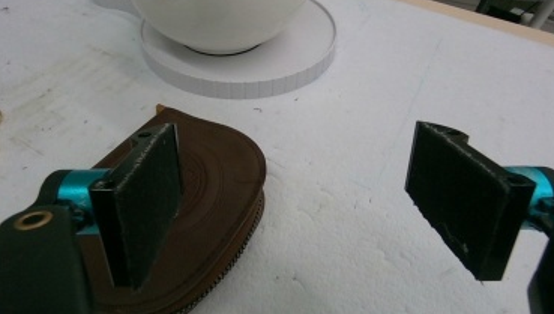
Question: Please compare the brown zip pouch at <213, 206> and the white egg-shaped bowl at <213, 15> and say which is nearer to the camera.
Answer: the brown zip pouch

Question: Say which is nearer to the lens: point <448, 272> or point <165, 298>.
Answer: point <165, 298>

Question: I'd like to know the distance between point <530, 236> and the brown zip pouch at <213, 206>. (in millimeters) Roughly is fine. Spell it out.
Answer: one hundred sixty-seven millimetres

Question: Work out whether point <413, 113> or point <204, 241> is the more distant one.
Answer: point <413, 113>

